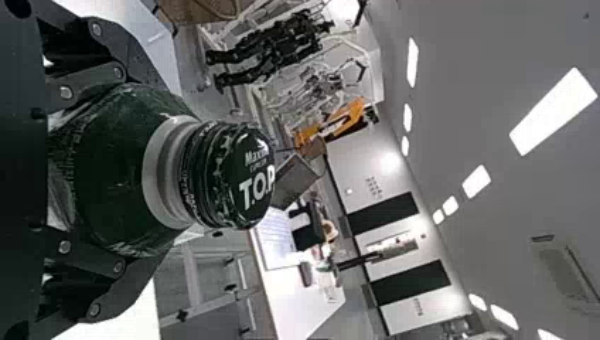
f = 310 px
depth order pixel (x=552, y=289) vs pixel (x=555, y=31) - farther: Pixel (x=552, y=289).
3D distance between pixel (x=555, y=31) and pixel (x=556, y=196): 1.48 m.
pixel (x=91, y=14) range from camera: 0.41 m.
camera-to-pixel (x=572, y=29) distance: 2.13 m.
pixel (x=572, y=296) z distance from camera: 3.16 m.
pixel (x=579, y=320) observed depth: 3.19 m.
